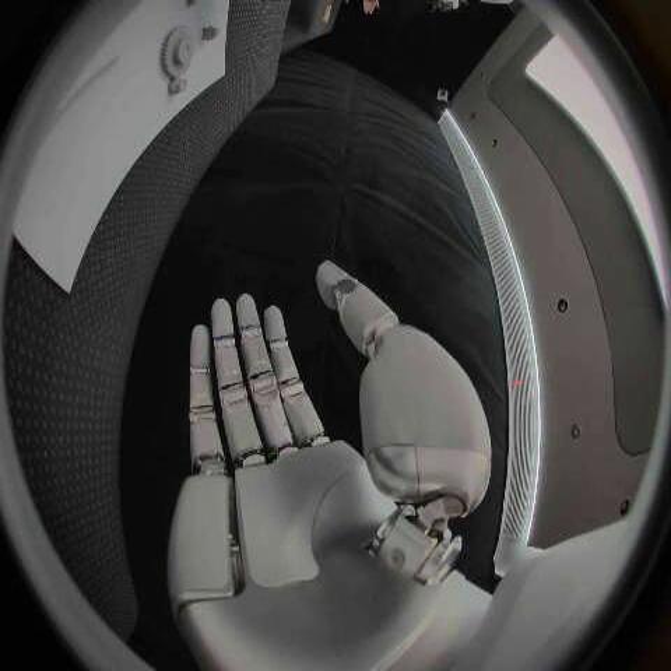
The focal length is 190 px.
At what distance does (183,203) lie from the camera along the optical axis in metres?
0.248

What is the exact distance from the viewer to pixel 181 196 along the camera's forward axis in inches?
9.10
